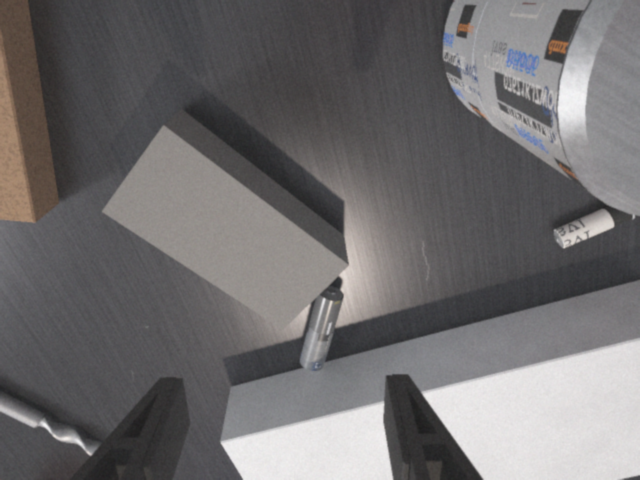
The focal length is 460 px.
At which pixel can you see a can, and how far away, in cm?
[556,84], 10.7 cm

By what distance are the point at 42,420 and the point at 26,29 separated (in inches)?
8.95

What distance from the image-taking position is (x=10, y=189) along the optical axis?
20.0 cm

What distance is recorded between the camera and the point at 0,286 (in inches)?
9.84

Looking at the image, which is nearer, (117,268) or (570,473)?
(117,268)

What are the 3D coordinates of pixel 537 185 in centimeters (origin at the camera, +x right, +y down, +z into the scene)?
(10.8, -2.7, 23.1)

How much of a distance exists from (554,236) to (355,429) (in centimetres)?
14.7

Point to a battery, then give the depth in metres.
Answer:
(321, 328), 0.251 metres

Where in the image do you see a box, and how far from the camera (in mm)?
(482,386), 237 mm

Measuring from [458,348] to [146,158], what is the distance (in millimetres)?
186

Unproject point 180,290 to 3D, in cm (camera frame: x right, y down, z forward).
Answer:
(-7.6, 2.8, 25.4)

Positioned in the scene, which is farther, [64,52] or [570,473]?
[570,473]

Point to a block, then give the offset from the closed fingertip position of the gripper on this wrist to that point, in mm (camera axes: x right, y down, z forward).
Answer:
[228, 222], offset (-30, -54, 69)

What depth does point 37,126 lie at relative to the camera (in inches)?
7.97

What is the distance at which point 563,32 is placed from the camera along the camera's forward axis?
0.344ft

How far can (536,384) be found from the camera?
0.777 feet

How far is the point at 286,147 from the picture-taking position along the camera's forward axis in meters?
0.219

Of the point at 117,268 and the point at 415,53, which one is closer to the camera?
the point at 415,53

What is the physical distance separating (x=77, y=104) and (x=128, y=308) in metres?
0.111

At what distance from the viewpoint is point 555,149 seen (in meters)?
0.118

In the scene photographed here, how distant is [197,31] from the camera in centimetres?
19.5
